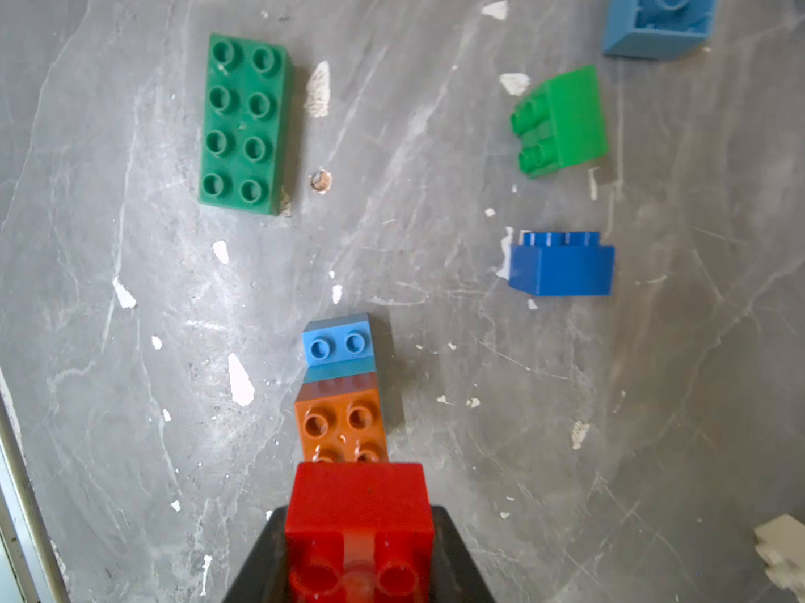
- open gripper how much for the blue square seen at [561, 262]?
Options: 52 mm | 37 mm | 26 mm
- 26 mm
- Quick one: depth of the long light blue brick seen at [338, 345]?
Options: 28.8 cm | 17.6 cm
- 17.6 cm
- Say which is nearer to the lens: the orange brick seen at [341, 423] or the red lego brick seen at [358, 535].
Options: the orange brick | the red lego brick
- the red lego brick
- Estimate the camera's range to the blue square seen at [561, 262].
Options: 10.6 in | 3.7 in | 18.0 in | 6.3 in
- 6.3 in
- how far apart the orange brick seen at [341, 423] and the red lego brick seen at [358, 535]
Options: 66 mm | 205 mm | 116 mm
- 66 mm
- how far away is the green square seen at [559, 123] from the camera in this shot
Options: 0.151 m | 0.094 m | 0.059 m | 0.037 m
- 0.151 m
